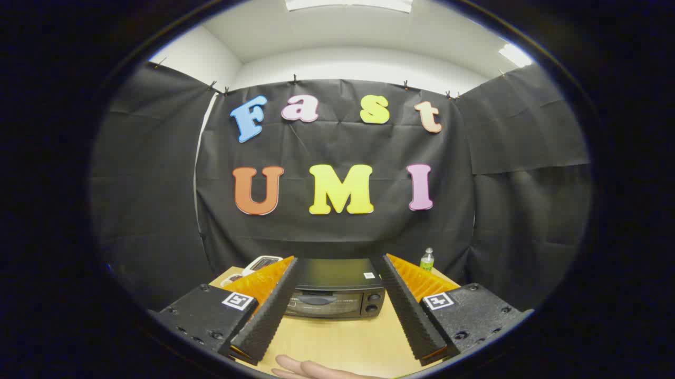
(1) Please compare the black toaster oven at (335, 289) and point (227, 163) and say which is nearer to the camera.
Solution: black toaster oven at (335, 289)
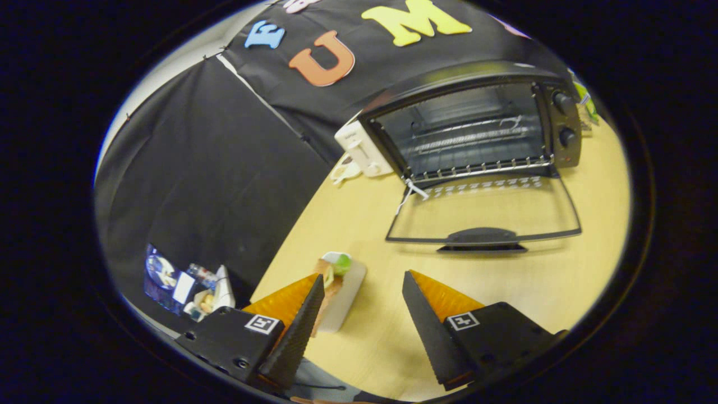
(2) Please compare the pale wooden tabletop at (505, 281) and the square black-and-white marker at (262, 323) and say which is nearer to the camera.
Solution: square black-and-white marker
